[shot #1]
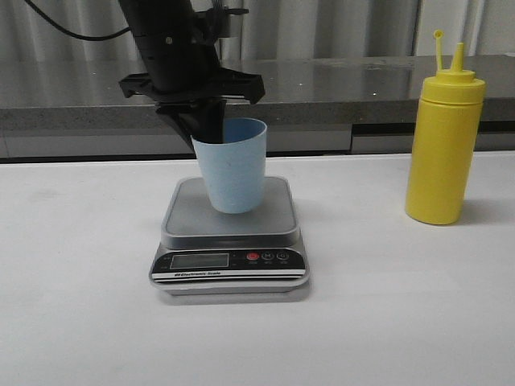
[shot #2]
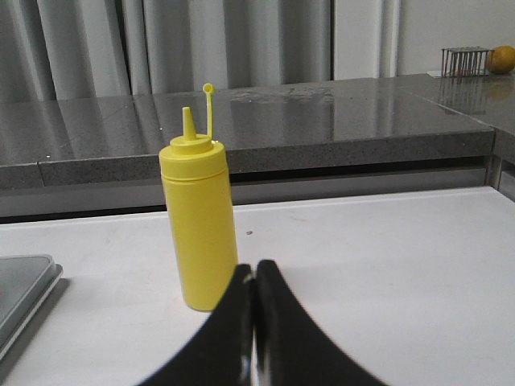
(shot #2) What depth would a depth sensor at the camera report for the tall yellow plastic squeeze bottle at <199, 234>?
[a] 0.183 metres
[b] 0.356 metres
[b]
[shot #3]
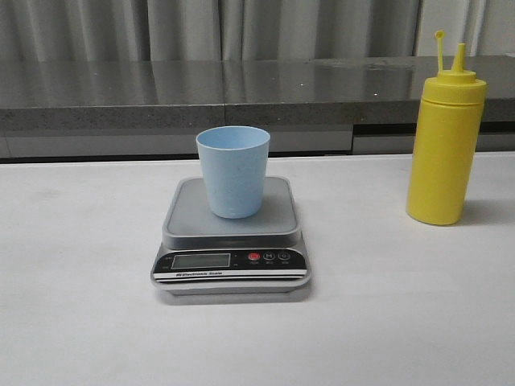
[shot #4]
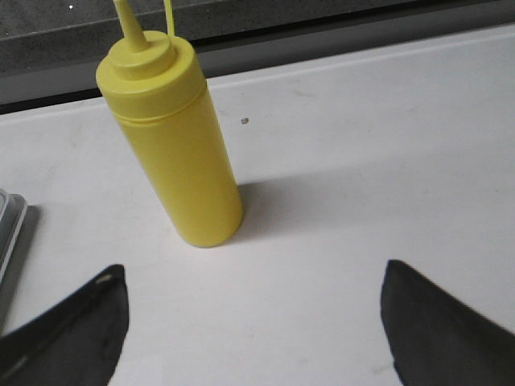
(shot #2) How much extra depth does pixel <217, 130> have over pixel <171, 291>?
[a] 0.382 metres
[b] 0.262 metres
[b]
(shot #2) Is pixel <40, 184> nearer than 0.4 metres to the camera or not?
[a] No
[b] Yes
[a]
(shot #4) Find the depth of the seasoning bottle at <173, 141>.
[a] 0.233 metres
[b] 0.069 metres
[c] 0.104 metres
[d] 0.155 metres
[a]
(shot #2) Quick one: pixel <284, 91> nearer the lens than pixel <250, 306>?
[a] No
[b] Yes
[a]
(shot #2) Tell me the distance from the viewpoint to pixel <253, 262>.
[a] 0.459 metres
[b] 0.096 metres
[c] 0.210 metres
[a]
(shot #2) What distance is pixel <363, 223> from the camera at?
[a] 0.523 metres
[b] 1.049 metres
[a]
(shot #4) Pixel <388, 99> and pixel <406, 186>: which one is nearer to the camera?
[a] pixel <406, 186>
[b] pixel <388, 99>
[a]
